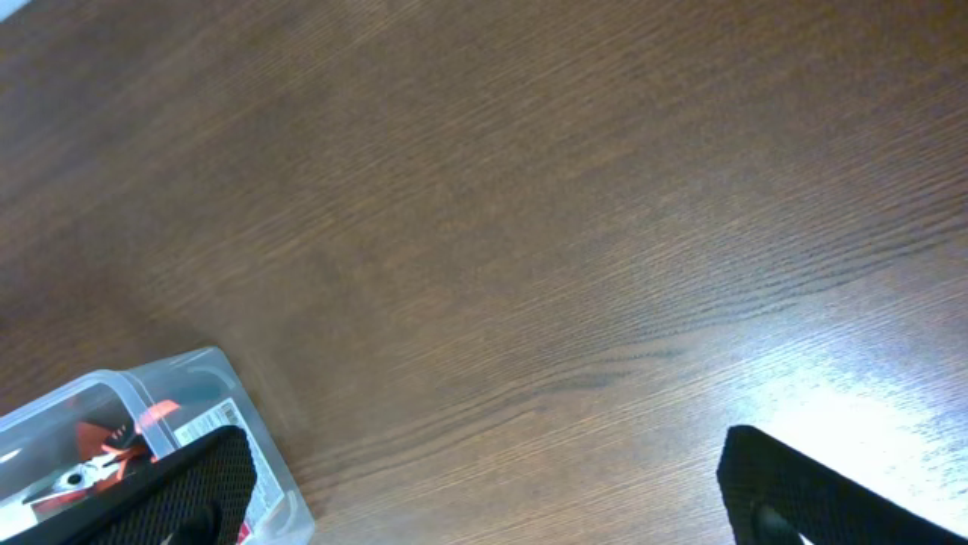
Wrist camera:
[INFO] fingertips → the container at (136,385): 26 cm
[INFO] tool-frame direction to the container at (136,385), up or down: down
